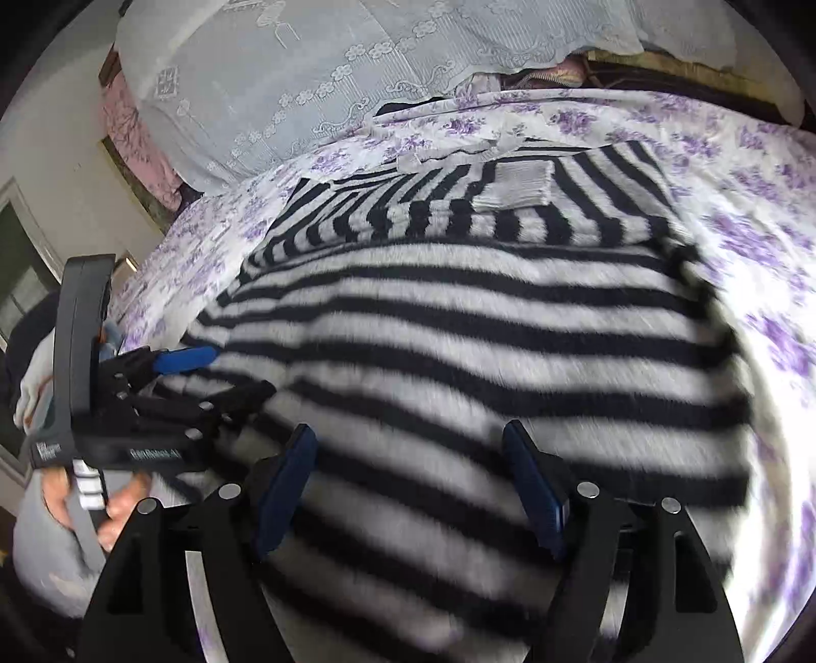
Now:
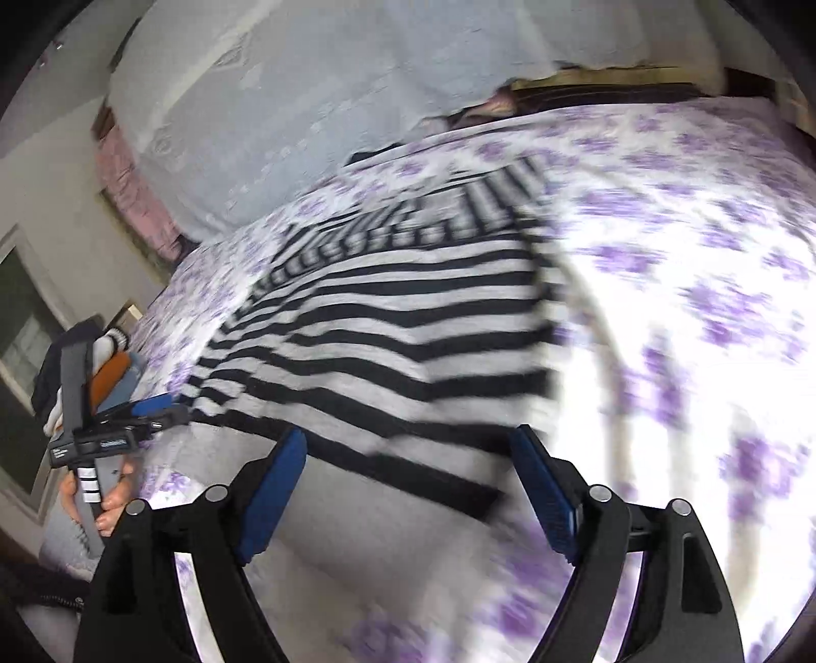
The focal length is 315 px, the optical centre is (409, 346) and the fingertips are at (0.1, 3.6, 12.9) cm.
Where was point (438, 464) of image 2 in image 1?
out of view
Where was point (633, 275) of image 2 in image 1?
[800, 380]
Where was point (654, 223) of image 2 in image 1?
[799, 289]
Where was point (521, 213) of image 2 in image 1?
[672, 231]
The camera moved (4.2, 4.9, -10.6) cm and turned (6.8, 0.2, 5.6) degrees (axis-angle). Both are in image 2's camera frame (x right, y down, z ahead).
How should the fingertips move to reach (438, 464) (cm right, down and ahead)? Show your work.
In image 1: out of view, so can't triangulate
Estimated depth ≈ 13.3 cm
Right of the camera ≈ 1.3 cm
Down from the camera ≈ 5.3 cm
Offset = (right, down, depth) - fingertips = (1.3, 5.3, 13.3) - (0.1, 3.6, 12.9) = (1.2, 1.7, 0.4) cm
Between the fingers? maybe
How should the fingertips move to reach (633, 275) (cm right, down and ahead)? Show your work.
In image 1: (800, 380)
Lens distortion: too large to triangulate
Estimated depth ≈ 15.9 cm
Right of the camera ≈ 14.1 cm
Down from the camera ≈ -4.5 cm
Offset = (right, down, depth) - fingertips = (14.1, -4.5, 15.9) - (0.1, 3.6, 12.9) = (14.0, -8.1, 3.0) cm
Between the fingers? no
